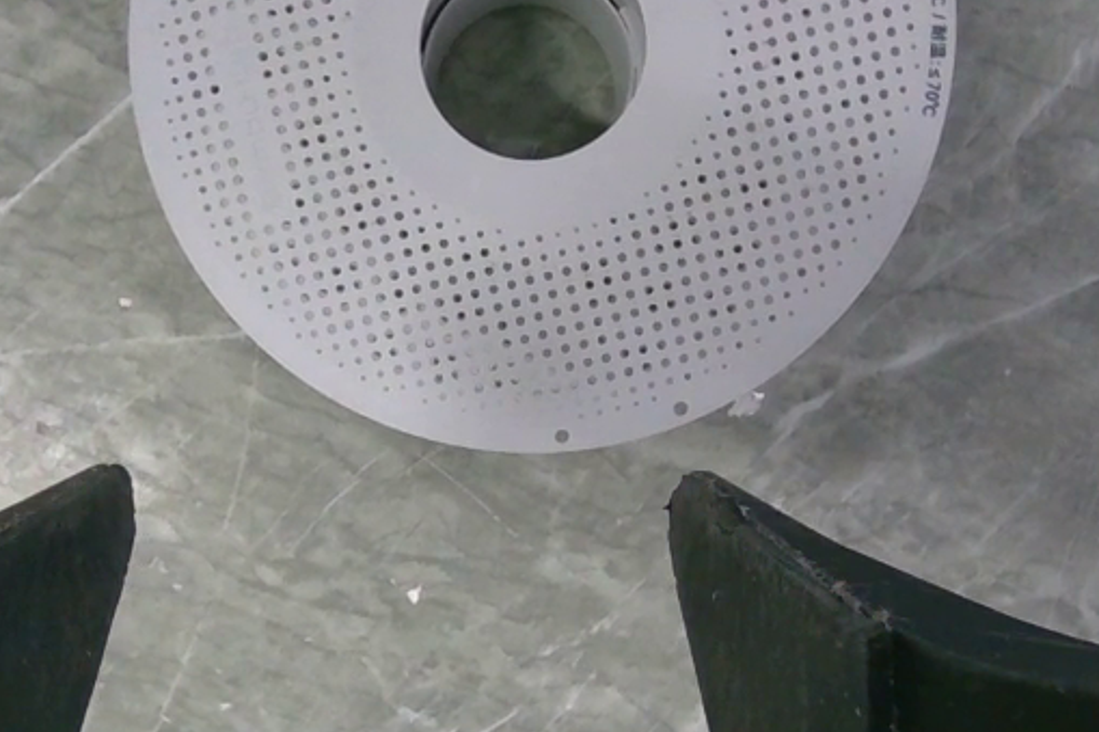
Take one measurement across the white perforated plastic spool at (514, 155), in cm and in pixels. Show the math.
Actual size ≈ 19.1 cm
Opposite edges: (145, 155), (931, 155)
Apparent size = 931 - 145 = 786 px
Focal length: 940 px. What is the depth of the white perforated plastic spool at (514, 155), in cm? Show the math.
Distance from the camera = focal length * actual size / apparent size = 940 * 19.1 / 786 = 22.8 cm
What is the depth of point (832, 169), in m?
0.225
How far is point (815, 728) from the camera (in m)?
0.091
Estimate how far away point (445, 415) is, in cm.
23.5
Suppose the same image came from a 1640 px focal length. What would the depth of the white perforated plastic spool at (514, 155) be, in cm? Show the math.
Distance from the camera = focal length * actual size / apparent size = 1640 * 19.1 / 786 = 39.9 cm
